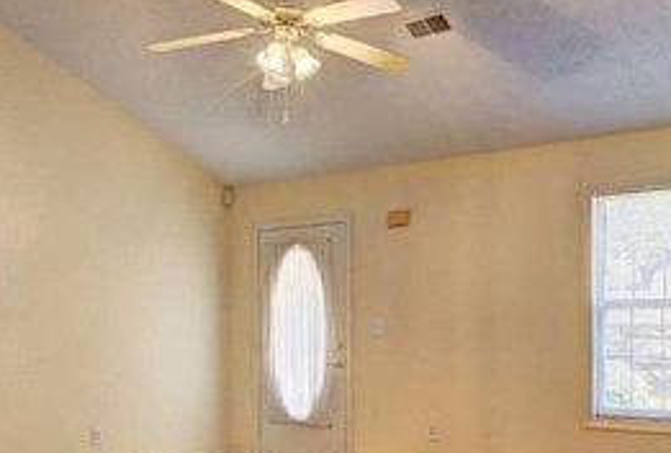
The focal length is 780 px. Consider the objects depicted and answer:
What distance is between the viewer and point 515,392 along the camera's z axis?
5.50m

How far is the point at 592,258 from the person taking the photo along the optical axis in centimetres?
532

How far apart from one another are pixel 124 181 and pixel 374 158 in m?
1.97

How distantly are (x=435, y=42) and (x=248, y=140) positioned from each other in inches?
80.0

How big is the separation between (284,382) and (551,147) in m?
2.93

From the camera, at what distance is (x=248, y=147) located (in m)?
6.42

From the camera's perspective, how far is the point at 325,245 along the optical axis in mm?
6554

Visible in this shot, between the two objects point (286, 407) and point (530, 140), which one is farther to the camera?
point (286, 407)

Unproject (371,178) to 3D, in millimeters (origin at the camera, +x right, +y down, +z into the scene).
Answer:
(288, -358, 6366)

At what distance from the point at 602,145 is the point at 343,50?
2648 mm

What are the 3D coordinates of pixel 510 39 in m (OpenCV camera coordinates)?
(0.99, -1.04, 4.62)

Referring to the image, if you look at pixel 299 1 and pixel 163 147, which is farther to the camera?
pixel 163 147

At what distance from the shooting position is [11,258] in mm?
5329

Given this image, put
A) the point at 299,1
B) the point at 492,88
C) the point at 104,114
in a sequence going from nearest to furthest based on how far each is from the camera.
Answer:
the point at 299,1
the point at 492,88
the point at 104,114

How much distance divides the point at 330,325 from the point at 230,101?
6.49ft

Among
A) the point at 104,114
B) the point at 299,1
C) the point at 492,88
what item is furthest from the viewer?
the point at 104,114

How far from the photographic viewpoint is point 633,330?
5.16 metres

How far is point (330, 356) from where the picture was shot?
6.43 m

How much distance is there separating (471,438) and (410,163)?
216 cm

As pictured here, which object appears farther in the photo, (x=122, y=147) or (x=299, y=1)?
(x=122, y=147)

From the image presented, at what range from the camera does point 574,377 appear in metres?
5.27

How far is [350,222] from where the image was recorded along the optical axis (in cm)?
642

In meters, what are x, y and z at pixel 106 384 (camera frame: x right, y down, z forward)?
(-1.76, 1.22, 5.85)
